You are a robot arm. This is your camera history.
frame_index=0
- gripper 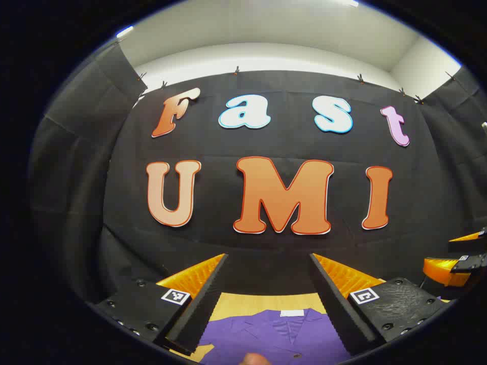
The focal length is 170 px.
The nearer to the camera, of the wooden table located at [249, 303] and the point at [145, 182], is the wooden table located at [249, 303].
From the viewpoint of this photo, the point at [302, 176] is 57 centimeters away.
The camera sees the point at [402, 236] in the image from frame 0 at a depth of 48 centimeters.
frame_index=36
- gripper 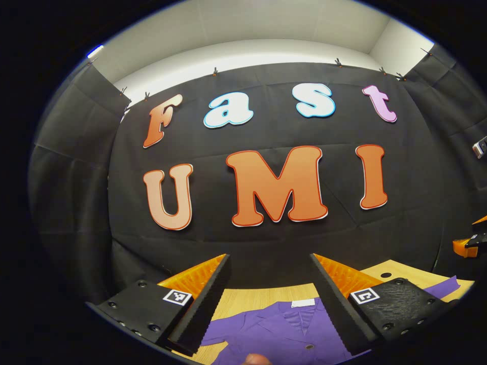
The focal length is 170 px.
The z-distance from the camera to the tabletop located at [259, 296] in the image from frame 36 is 57 centimeters.
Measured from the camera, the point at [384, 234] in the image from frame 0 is 49 centimeters away.
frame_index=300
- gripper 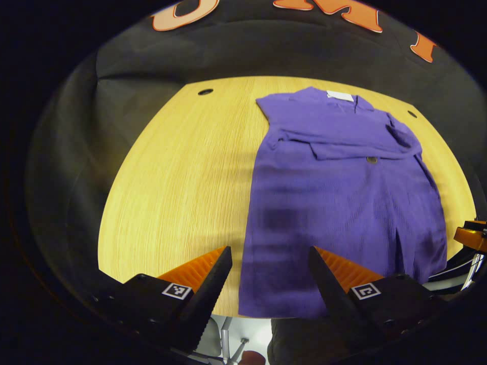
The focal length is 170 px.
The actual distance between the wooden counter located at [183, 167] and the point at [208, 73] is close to 54 centimeters.
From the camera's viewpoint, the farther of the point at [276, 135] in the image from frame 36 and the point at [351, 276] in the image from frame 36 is the point at [276, 135] in the image from frame 36.
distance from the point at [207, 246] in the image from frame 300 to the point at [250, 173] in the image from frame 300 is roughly 15 centimeters
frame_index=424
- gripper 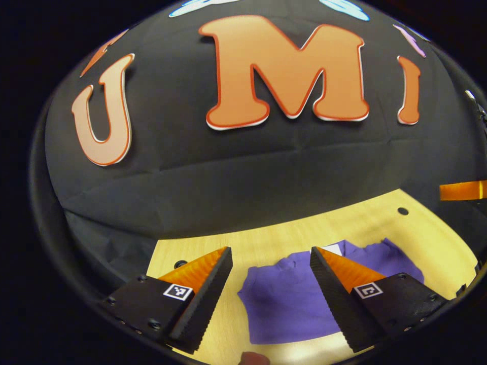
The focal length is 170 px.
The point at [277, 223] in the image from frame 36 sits 60 centimeters from the camera.
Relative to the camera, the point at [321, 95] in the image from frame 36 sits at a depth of 62 centimeters.
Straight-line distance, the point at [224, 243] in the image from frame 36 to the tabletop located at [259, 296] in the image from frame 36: 34 centimeters.
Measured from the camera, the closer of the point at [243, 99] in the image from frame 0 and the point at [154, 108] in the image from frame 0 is the point at [243, 99] in the image from frame 0.
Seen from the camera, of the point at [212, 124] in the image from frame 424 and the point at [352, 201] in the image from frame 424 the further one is the point at [352, 201] in the image from frame 424.
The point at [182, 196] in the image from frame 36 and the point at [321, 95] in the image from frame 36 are 84 centimeters apart.
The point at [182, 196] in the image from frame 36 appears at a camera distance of 68 centimeters.
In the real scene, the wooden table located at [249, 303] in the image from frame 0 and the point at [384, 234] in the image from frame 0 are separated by 72 centimeters, point to point.
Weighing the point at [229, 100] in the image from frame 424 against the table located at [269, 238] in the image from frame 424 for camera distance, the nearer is the point at [229, 100] in the image from frame 424.
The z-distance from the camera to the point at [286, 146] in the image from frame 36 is 61 centimeters.
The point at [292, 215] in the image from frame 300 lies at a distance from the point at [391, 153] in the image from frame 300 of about 27 centimeters.
